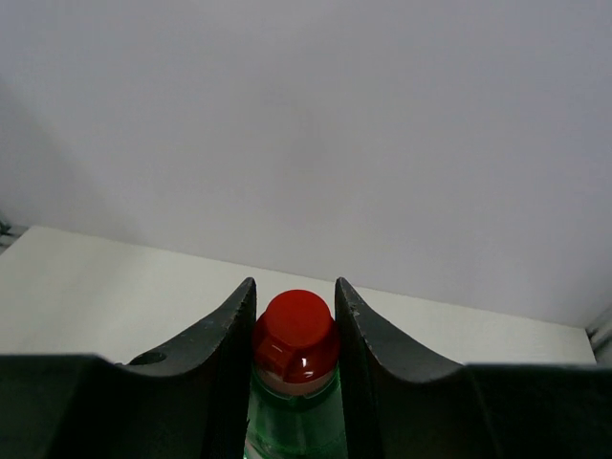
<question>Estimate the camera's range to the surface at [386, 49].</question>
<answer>about 39.6 cm</answer>
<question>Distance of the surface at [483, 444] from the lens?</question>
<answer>about 3.7 cm</answer>
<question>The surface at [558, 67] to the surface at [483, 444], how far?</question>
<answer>about 44.8 cm</answer>
